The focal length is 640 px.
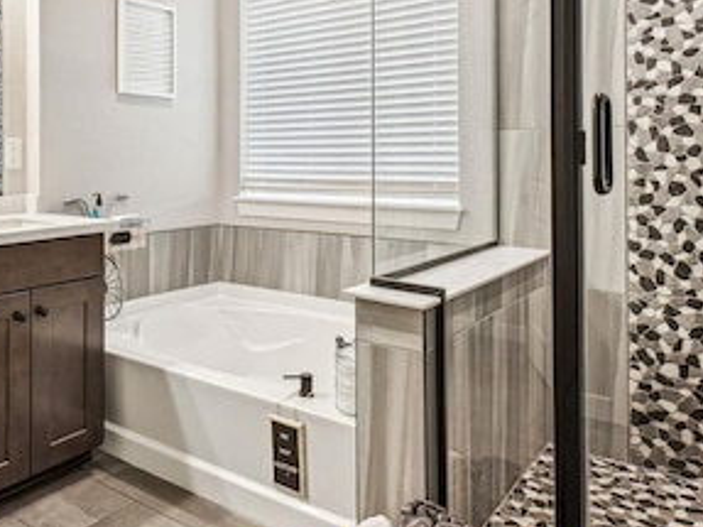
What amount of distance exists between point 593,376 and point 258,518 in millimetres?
1157

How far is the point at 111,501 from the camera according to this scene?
2.27 m

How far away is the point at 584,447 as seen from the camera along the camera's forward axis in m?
1.82

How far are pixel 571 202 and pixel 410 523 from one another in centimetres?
88

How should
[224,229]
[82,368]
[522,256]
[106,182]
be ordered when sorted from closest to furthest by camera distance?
[522,256] < [82,368] < [106,182] < [224,229]

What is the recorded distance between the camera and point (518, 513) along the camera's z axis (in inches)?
79.6

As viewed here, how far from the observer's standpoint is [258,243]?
352cm

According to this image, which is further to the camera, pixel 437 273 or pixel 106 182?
pixel 106 182

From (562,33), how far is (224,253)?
2.39 m

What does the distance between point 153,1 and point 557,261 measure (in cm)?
245

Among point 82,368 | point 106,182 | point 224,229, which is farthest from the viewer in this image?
point 224,229

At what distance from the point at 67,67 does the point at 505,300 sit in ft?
6.93

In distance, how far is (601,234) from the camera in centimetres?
183

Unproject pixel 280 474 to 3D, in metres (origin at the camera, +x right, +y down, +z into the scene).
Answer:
(-0.26, 0.68, 2.20)

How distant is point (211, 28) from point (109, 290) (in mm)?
1645

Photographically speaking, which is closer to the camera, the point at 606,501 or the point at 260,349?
the point at 606,501

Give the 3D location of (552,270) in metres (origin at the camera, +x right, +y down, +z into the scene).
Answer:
(0.49, 0.00, 1.77)

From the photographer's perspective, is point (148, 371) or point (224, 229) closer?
point (148, 371)

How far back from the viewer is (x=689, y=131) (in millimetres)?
2129

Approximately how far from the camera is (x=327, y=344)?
10.3 ft

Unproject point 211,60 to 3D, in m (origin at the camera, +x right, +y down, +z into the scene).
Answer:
(-0.82, -1.19, 3.53)

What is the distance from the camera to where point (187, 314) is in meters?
3.24

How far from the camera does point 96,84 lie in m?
2.84
